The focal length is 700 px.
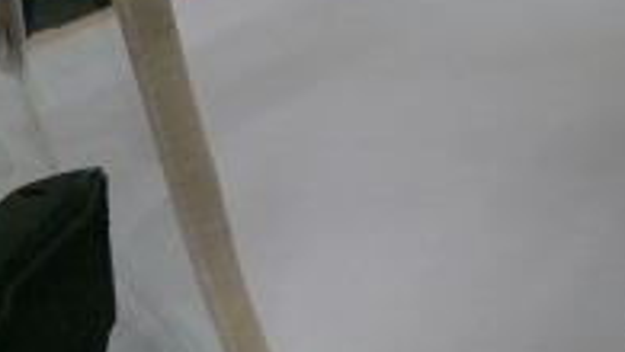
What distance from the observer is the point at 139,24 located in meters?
0.129

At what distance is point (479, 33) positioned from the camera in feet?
1.376

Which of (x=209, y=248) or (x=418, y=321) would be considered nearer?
(x=209, y=248)

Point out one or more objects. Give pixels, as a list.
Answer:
- wall (123, 324)

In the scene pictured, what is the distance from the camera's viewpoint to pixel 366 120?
0.328 meters

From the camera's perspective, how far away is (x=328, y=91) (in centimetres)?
36.4

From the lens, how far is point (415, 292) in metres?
0.215

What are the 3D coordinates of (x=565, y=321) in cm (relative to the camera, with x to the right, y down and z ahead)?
(7.3, 4.2, 19.7)

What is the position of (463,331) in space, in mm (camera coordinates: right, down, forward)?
(43, 45, 197)

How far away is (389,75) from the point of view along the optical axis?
374 mm

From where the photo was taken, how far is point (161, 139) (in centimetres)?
13.9

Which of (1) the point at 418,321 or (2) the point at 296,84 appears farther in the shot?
(2) the point at 296,84

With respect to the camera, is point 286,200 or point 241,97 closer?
point 286,200

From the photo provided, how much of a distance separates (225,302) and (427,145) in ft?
0.533

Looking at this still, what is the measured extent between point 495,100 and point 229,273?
8.47 inches

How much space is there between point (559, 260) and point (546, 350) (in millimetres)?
42

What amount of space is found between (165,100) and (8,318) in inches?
2.73

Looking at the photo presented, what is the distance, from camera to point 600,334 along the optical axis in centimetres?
19.1
